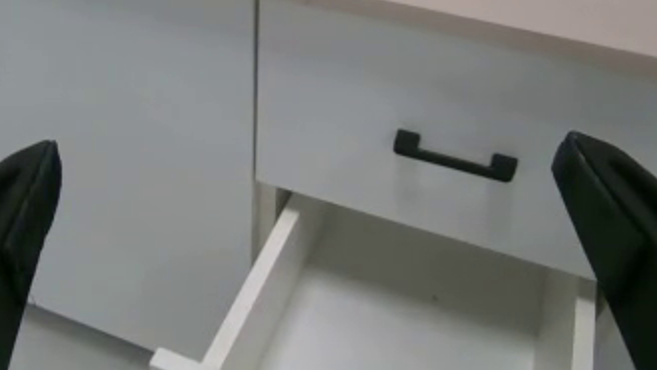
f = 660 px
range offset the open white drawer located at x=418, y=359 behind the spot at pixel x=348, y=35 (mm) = 203
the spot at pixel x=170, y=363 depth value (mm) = 503
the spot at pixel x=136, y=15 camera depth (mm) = 564
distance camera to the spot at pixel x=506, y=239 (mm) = 608
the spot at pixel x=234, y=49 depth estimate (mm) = 558
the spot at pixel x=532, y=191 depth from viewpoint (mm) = 567
